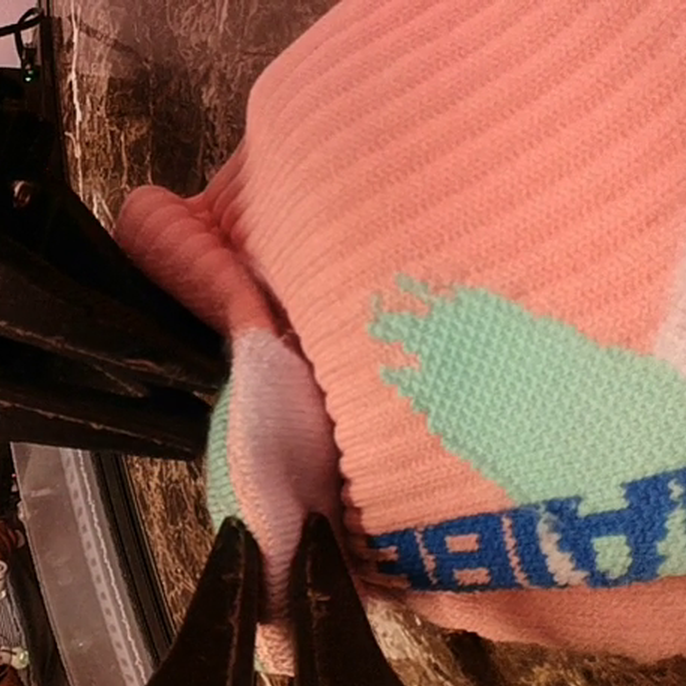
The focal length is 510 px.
Query: Do you know how far the fingertips are from the pink ribbed fabric sock? Roughly is fine.
Result: About 55 mm straight-line.
